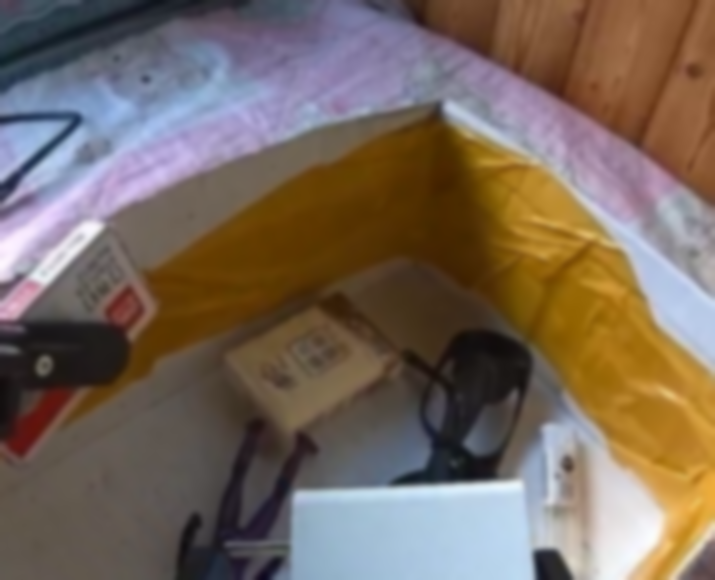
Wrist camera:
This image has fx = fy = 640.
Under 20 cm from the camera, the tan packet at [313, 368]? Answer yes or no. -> no
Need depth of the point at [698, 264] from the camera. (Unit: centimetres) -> 44.9 cm
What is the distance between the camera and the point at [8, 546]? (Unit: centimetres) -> 22.6 cm
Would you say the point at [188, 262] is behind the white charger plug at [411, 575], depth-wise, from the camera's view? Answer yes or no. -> yes
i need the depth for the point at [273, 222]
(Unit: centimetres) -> 28.4 cm
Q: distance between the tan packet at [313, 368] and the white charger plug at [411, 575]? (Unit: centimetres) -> 19.5 cm
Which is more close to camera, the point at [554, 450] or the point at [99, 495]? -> the point at [99, 495]
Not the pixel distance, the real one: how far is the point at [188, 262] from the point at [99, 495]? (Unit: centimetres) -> 10.9 cm
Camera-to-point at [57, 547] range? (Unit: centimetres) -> 23.3 cm
